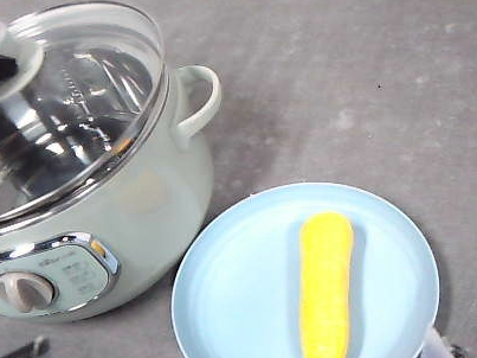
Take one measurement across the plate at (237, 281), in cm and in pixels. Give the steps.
Physical size ≈ 19.7 cm
Edges: (173, 299), (437, 299)
Apparent size = 437 - 173 = 264 px
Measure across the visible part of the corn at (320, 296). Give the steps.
Physical size ≈ 3.4 cm
Edges: (301, 296), (348, 296)
Apparent size = 348 - 301 = 47 px
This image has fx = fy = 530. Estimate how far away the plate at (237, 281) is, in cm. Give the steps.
Depth = focal length × physical size / apparent size = 530 × 19.7 / 264 = 39.5 cm
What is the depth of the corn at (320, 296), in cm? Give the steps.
Depth = focal length × physical size / apparent size = 530 × 3.4 / 47 = 38.3 cm
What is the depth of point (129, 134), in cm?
37.1
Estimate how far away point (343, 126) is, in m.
0.524
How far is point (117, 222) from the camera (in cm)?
37.8
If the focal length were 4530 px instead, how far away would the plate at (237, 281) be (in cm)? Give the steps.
Depth = focal length × physical size / apparent size = 4530 × 19.7 / 264 = 338.0 cm
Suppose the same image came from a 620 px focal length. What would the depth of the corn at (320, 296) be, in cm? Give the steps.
Depth = focal length × physical size / apparent size = 620 × 3.4 / 47 = 44.9 cm
